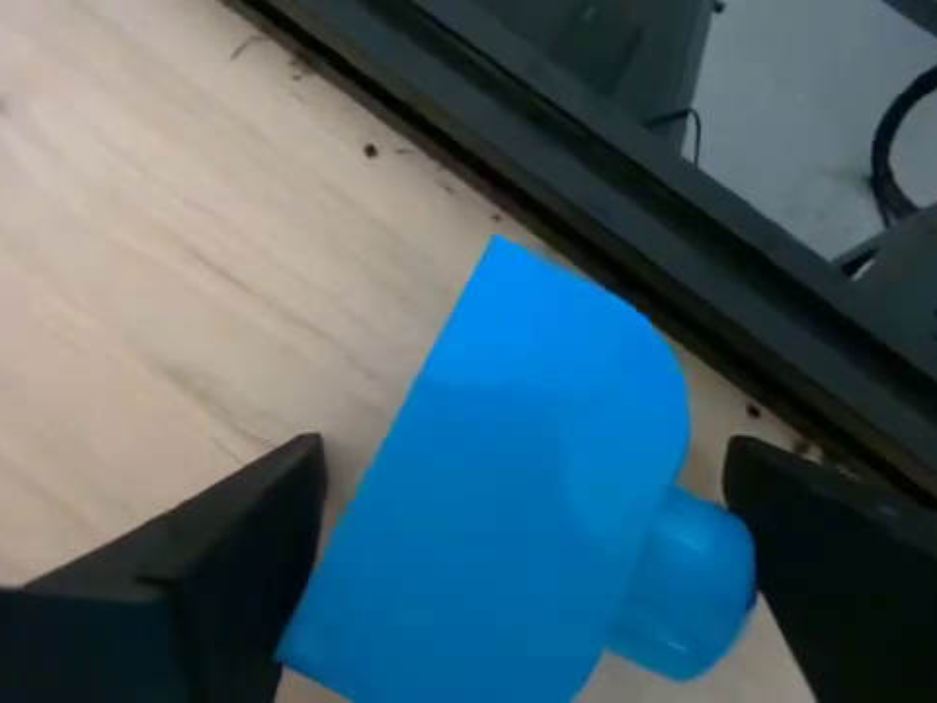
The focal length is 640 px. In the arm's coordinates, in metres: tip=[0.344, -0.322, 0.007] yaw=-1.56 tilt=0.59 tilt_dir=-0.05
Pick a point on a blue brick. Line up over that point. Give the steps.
Blue brick: at (524, 450)
Going straight down, the gripper lands at: (529, 465)
Offset right in the picture ~ -0.005 m
Offset up in the picture ~ -0.001 m
Picture right, in the arm's axes = (cos(yaw), sin(yaw)) = (cos(-1.56), sin(-1.56)) = (0.011, -1.000)
Picture up, in the arm's axes = (-sin(yaw), cos(yaw)) = (1.000, 0.011)
Move = offset right * picture right + offset up * picture up = -0.005 * (0.011, -1.000) + (-0.001) * (1.000, 0.011) = (-0.001, 0.005) m
Target = tip + move = (0.344, -0.322) + (-0.001, 0.005) = (0.343, -0.317) m
Distance to move = sqrt((-0.001)**2 + 0.005**2) = 0.005 m
Lined up already (within 0.02 m)? 0.005 < 0.02, so yes
